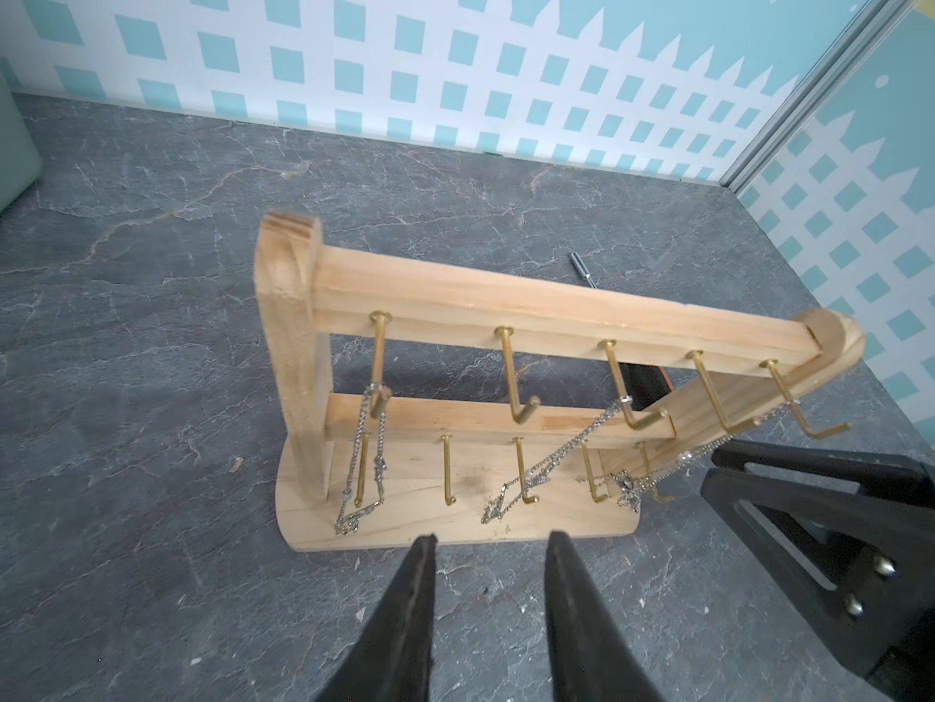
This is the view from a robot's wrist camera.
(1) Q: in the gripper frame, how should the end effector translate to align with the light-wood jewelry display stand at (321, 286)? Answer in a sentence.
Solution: Before approaching the light-wood jewelry display stand at (321, 286), the arm must first move 4.7 cm to the left and 5.1 cm up.
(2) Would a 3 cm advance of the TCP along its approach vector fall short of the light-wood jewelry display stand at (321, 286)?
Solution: Yep
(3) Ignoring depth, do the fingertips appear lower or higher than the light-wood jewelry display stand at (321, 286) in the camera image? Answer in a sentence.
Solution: The fingertips are lower in the camera image.
